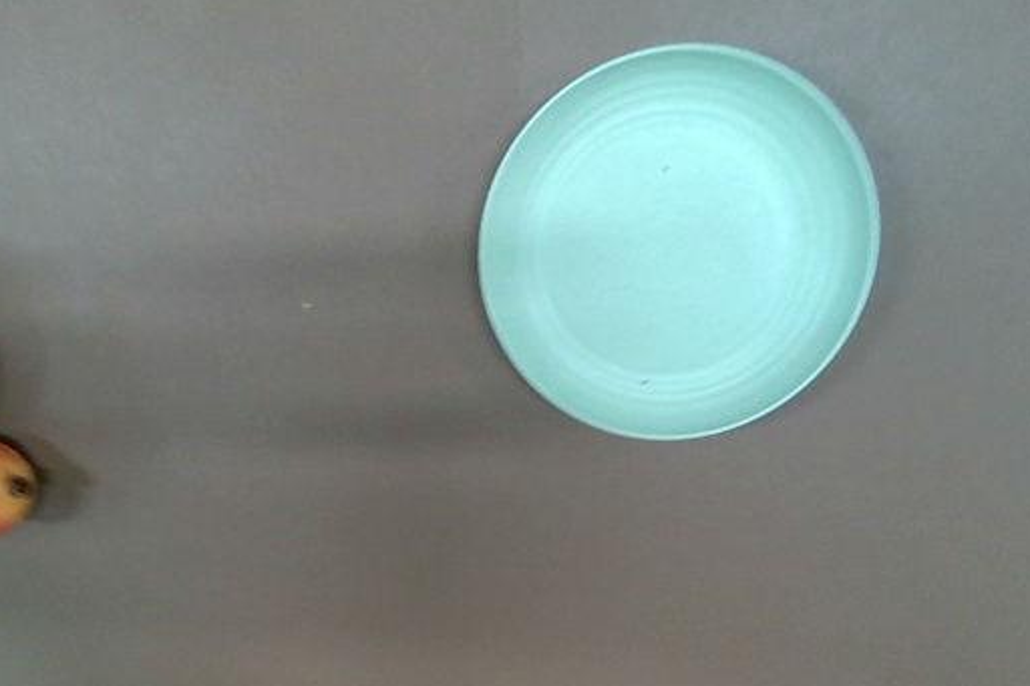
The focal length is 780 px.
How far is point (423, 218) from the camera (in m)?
0.496
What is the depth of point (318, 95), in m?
0.485
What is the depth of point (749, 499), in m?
0.513
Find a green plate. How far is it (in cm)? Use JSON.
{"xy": [678, 222], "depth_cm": 46.3}
